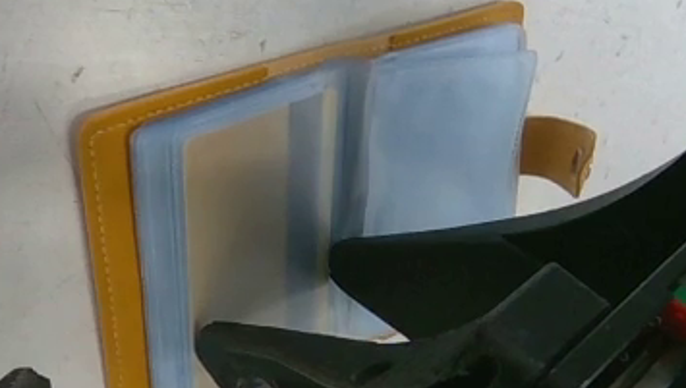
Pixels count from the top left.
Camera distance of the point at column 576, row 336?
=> That's 15.1 centimeters.
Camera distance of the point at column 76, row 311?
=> That's 21.3 centimeters.
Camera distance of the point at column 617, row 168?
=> That's 37.8 centimeters.
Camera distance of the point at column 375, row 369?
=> That's 17.6 centimeters.
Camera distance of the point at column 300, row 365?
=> That's 19.1 centimeters.
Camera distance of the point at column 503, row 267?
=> That's 22.6 centimeters.
